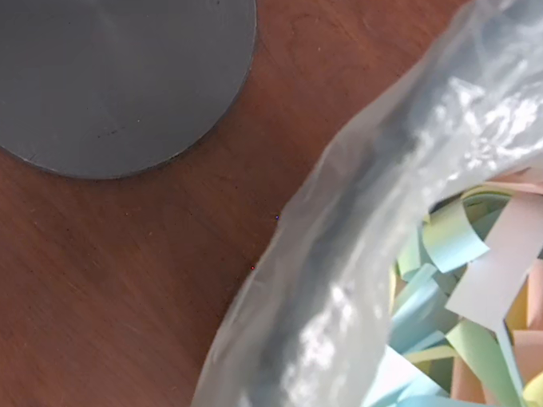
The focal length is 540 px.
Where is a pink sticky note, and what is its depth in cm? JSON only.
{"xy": [487, 290], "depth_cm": 20.1}
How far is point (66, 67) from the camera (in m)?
0.319
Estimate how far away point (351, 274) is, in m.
0.070
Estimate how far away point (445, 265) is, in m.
0.210
